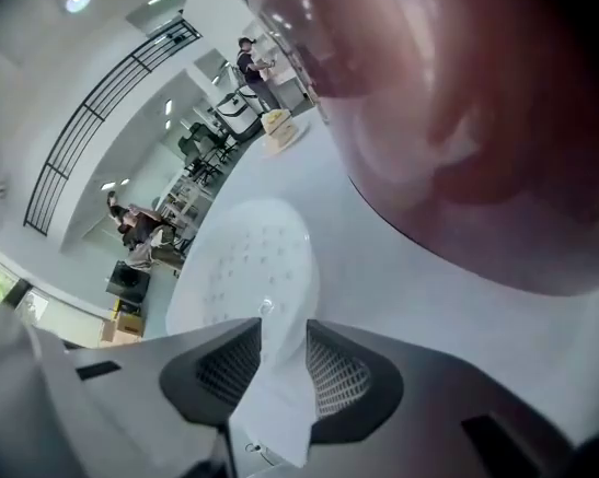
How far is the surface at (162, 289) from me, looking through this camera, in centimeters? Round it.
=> 222
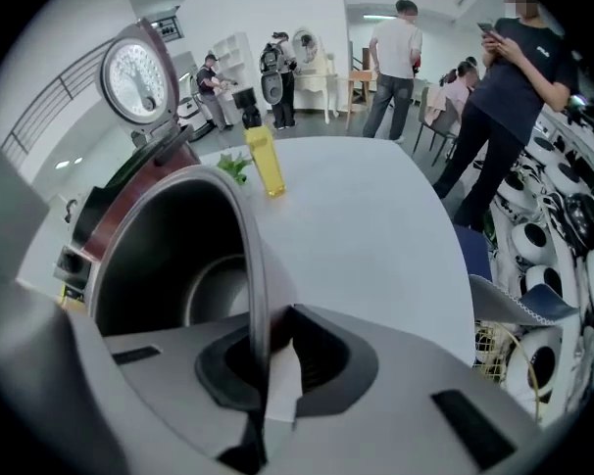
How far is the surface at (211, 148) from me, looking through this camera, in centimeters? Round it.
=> 240
